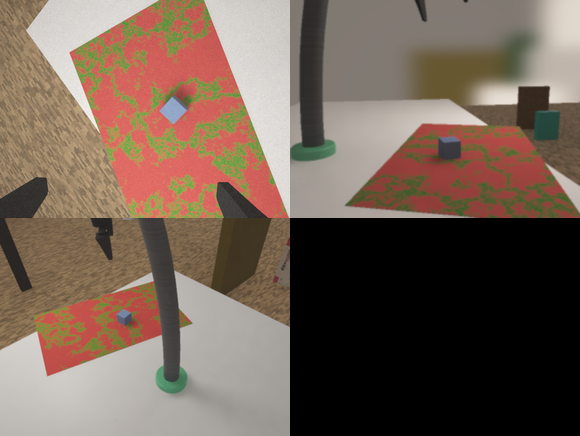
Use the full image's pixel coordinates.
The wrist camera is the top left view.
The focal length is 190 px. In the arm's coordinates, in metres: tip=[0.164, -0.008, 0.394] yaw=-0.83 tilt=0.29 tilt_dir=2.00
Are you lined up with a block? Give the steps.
Block: pixel (173, 109)
Spot straight below the gripper: (185, 115)
Offset right in the picture ≈ -0.018 m
Offset up in the picture ≈ 0.013 m
Picture right, in the arm's axes = (cos(yaw), sin(yaw)) = (cos(-0.83), sin(-0.83)) = (0.675, -0.738)
Picture up, in the arm's axes = (-sin(yaw), cos(yaw)) = (0.738, 0.675)
Move = offset right × picture right + offset up × picture up = -0.018 × (0.675, -0.738) + 0.013 × (0.738, 0.675) = (-0.003, 0.022) m
New position = tip + move = (0.164, -0.008) + (-0.003, 0.022) = (0.161, 0.014) m
Distance to move = √((-0.003)² + 0.022²) = 0.022 m
Lined up (within 0.02 m)? 0.022 ≥ 0.02, so no
